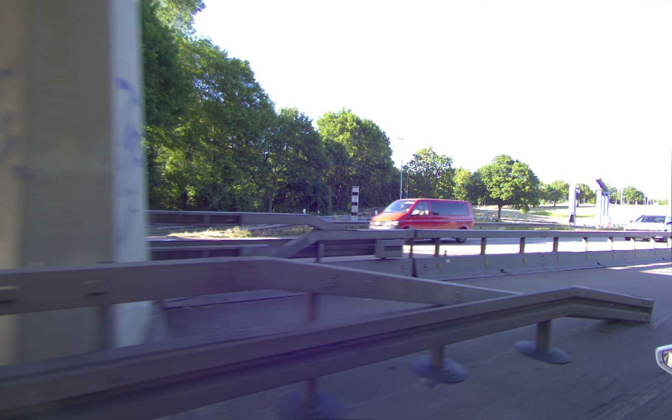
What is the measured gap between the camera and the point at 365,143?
53.1 m

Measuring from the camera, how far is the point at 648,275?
321 inches

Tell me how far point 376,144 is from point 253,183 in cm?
2436

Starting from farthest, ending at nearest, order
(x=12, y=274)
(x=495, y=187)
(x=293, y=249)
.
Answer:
(x=495, y=187)
(x=12, y=274)
(x=293, y=249)

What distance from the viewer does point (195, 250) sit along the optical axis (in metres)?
4.78

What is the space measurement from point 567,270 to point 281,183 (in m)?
33.6

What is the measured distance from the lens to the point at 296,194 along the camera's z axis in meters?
40.2

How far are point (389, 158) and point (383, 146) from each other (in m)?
2.06

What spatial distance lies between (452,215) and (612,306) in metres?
11.4

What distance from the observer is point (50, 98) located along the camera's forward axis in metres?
2.49

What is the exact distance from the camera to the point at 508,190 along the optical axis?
69831 millimetres

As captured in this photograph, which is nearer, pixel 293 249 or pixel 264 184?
pixel 293 249

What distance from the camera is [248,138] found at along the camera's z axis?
3058 cm

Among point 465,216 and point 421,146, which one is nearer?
point 465,216

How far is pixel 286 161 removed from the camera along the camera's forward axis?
1461 inches

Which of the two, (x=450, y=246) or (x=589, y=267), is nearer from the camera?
(x=589, y=267)

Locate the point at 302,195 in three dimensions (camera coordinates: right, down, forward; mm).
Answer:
(-4097, -1848, 39731)

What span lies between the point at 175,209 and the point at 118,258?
1737 mm

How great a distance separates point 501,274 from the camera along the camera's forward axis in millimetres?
7127

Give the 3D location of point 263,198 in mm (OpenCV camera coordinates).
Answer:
(-8620, -1533, 39326)

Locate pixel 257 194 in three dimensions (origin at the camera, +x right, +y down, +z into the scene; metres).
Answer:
(-8.10, -1.73, 34.38)

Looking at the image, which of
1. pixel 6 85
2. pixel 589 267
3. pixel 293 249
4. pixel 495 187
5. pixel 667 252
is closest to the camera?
pixel 6 85

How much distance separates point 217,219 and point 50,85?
263 cm
